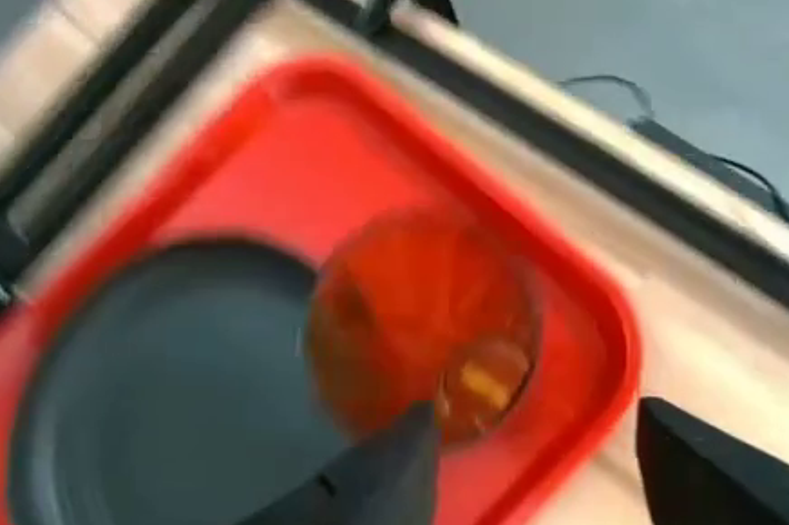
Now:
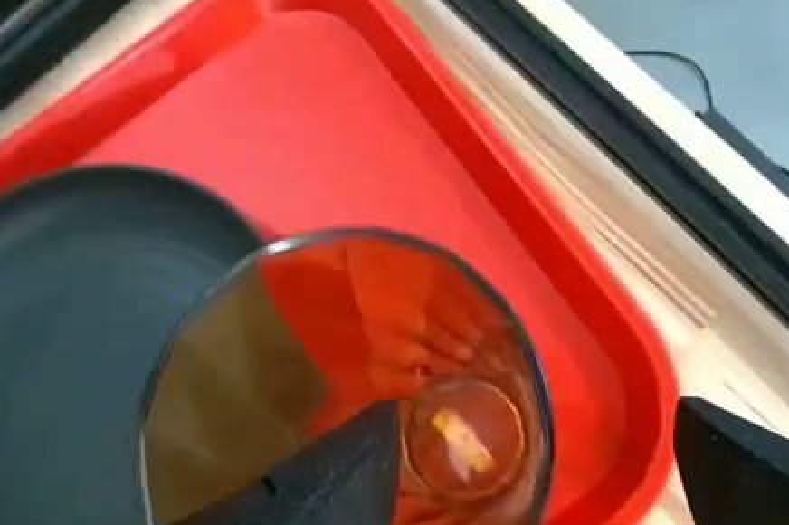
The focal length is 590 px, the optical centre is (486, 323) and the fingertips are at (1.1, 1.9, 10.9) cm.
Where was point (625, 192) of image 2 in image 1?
[580, 193]
